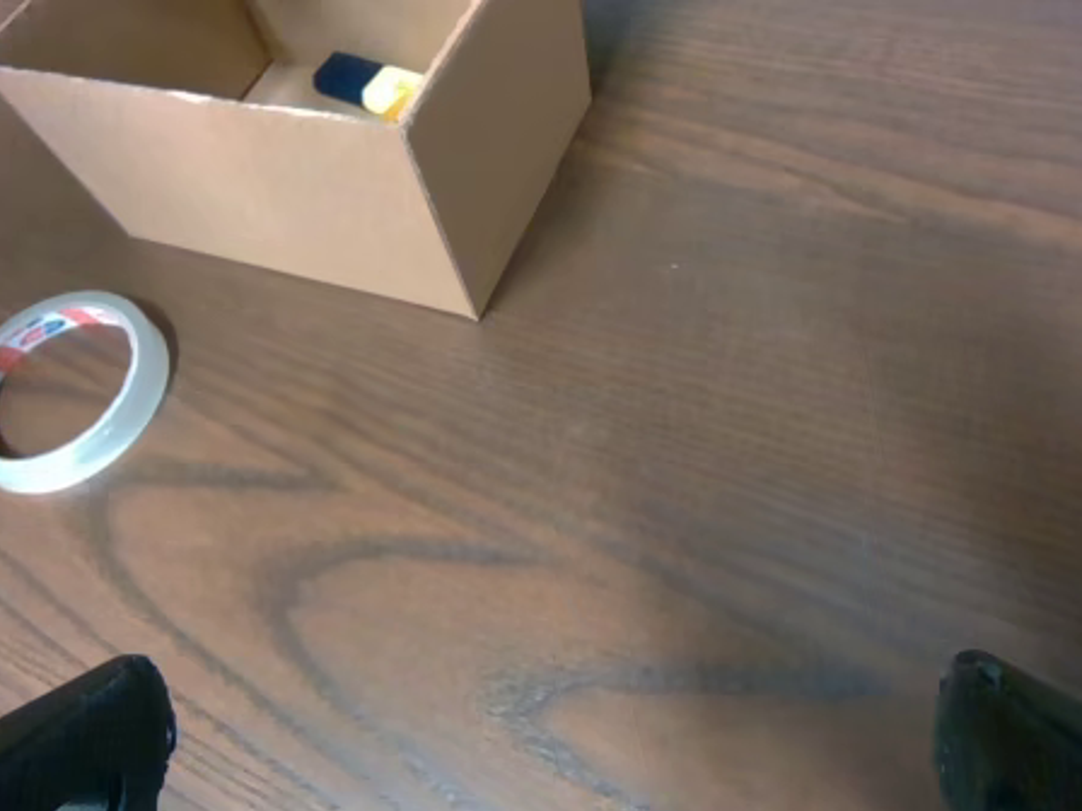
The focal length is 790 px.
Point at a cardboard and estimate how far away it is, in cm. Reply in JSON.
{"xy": [245, 170], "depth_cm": 28.4}
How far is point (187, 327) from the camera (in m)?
0.345
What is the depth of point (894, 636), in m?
0.239
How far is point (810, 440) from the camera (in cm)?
27.3
